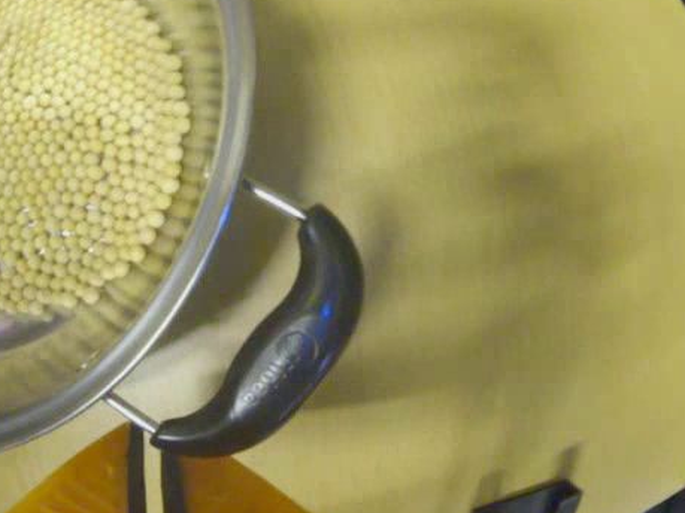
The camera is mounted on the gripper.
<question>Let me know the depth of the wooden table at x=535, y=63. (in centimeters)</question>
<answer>20.5</answer>
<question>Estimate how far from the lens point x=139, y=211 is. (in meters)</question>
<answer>0.172</answer>
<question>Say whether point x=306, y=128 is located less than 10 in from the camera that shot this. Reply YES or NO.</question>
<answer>YES</answer>
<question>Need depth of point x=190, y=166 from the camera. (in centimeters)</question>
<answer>17.3</answer>
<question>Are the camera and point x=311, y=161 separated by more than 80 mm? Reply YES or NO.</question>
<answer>YES</answer>
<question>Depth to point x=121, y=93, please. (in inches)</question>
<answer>6.8</answer>
